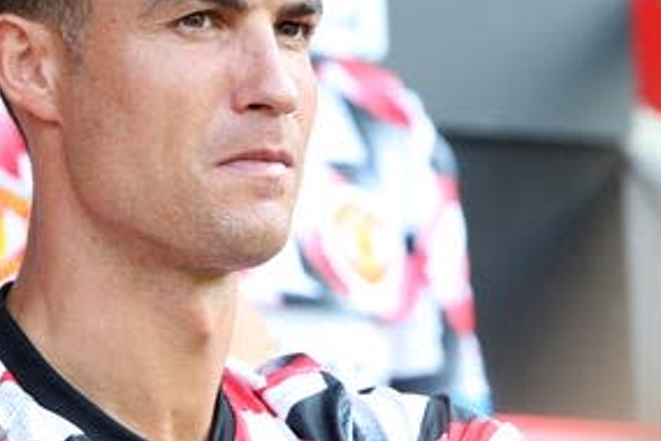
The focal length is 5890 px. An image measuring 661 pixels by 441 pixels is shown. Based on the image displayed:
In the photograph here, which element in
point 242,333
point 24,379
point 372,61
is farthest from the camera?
point 372,61

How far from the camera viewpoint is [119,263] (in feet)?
13.5

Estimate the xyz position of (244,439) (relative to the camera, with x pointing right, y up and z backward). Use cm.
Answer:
(-6, -16, -418)

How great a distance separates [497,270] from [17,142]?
2.10 metres

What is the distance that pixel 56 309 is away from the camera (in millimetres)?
4082

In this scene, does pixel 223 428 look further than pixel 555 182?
No

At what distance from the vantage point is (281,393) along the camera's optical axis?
438 centimetres

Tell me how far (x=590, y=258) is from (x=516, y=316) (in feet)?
0.54

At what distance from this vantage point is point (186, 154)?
412 centimetres

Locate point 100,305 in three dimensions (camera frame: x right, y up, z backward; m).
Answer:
(-0.16, -0.06, -4.08)

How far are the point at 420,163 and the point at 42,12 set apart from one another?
2429 millimetres

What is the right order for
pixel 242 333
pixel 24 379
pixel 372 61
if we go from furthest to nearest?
pixel 372 61 → pixel 242 333 → pixel 24 379

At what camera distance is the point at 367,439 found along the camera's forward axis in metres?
4.33

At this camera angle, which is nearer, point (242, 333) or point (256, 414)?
point (256, 414)

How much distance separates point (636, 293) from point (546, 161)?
0.71ft

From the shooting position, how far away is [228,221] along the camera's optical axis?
13.5 ft

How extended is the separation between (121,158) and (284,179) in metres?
0.12

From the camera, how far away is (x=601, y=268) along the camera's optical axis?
804 cm

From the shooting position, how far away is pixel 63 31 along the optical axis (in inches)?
167

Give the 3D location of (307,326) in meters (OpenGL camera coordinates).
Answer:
(-0.02, -0.11, -6.35)

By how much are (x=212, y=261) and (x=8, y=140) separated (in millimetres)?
1807

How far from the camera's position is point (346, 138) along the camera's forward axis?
6.63m

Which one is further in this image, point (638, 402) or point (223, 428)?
point (638, 402)
